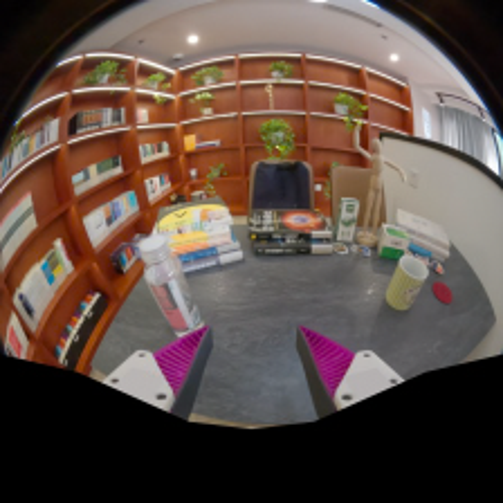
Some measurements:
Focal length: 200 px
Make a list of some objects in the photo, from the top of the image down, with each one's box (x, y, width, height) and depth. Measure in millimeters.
1. green potted plant: [191, 92, 22, 23], 1862 mm
2. green potted plant: [335, 92, 33, 38], 1582 mm
3. green potted plant: [258, 119, 36, 40], 1969 mm
4. wooden mannequin figure: [353, 124, 53, 123], 478 mm
5. green potted plant: [204, 164, 23, 34], 2402 mm
6. green and white box: [335, 198, 24, 45], 494 mm
7. book: [249, 209, 83, 31], 589 mm
8. green and white box: [377, 225, 34, 35], 435 mm
9. clear plastic bottle: [139, 234, 63, 103], 234 mm
10. book: [252, 240, 80, 16], 531 mm
11. yellow patterned cup: [386, 256, 43, 54], 274 mm

